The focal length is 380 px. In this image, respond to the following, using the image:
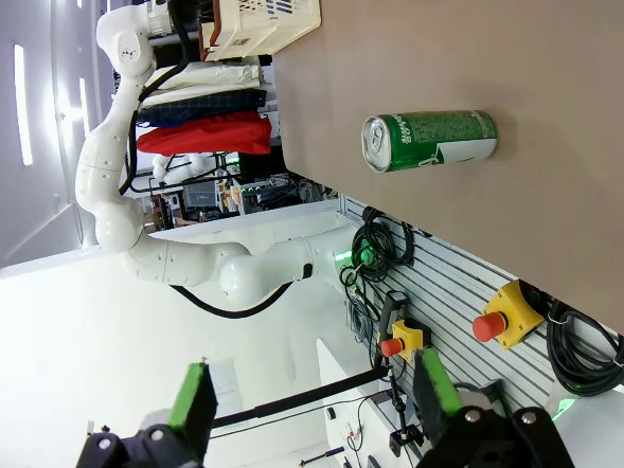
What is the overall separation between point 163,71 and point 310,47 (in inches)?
52.95

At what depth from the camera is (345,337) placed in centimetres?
133.7

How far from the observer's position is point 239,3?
0.61m

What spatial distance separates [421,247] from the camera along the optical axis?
0.78m

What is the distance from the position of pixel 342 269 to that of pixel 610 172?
0.80 m

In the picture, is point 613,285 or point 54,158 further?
point 54,158

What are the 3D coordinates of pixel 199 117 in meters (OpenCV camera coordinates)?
(-0.617, -0.644, 1.967)

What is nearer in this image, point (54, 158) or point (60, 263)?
point (60, 263)

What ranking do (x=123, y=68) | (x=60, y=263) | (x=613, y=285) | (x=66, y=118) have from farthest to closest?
(x=66, y=118) > (x=60, y=263) > (x=123, y=68) > (x=613, y=285)

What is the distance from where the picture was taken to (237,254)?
0.97 meters

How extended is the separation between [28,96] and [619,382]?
13.779 feet

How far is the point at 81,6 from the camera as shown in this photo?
4.43m

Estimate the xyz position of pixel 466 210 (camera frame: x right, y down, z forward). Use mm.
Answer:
(181, -29, 421)

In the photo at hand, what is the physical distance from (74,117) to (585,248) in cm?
548.5

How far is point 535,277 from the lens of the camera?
0.33 metres

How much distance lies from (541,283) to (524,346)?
0.25 metres

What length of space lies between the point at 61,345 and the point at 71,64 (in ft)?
14.12

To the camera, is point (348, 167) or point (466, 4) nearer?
point (466, 4)

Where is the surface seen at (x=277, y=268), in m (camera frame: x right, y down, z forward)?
(-0.091, 0.089, 0.988)

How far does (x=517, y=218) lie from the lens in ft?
1.13

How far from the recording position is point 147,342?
188.9 centimetres

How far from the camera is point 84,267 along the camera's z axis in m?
1.72

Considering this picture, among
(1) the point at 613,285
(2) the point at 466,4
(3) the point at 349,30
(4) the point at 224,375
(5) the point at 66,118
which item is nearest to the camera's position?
(1) the point at 613,285
